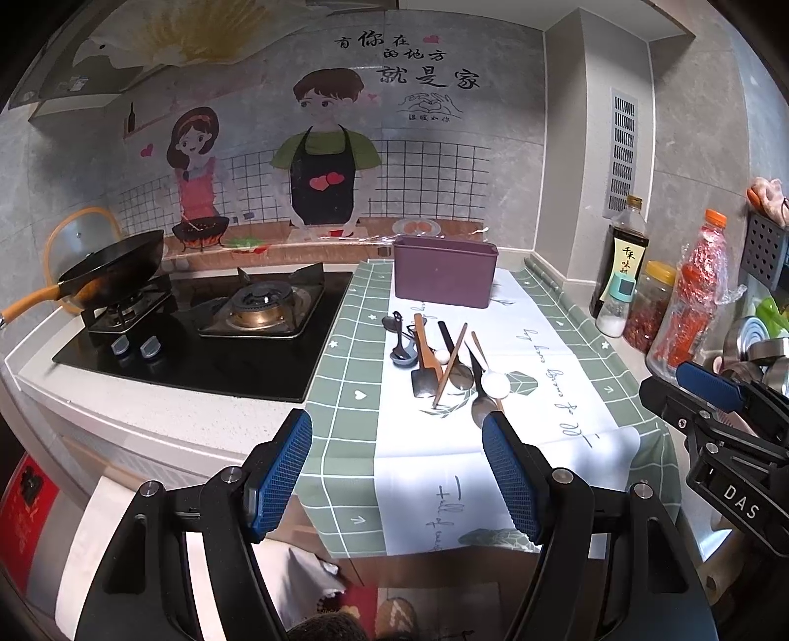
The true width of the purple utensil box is 7.1 in.
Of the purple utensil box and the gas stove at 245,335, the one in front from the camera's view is the gas stove.
